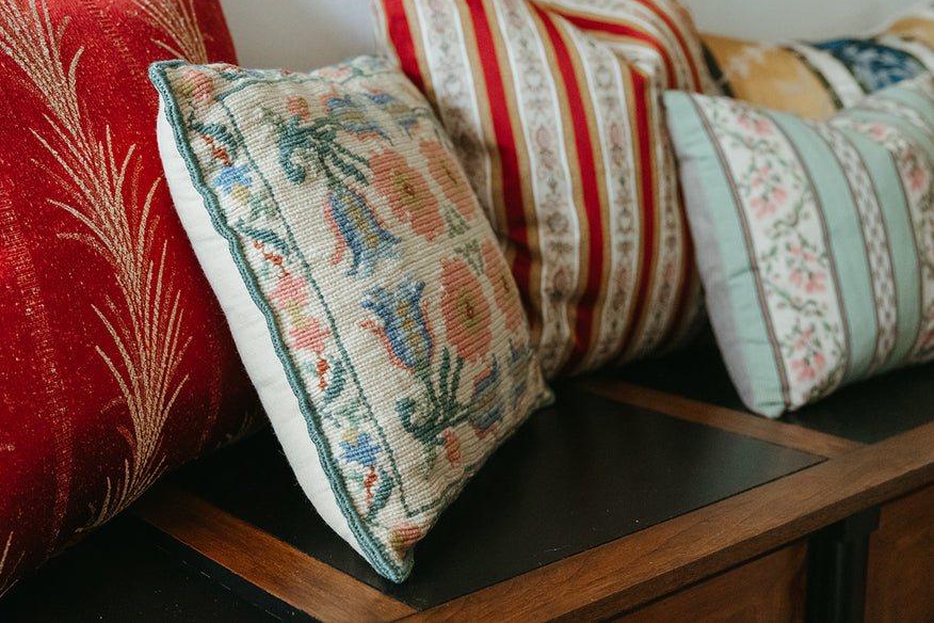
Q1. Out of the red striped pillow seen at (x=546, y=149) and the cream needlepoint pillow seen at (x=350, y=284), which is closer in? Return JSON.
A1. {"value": "cream needlepoint pillow"}

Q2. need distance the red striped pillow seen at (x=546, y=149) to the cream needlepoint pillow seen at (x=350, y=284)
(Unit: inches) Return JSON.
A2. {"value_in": 13.3}

